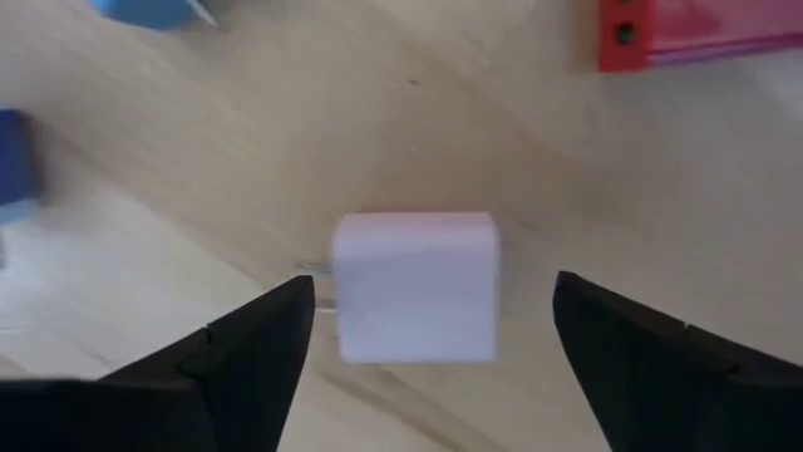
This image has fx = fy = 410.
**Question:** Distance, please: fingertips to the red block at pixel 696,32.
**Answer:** 84 mm from the fingertips.

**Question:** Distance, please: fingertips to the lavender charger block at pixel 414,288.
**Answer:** 8 mm from the fingertips.

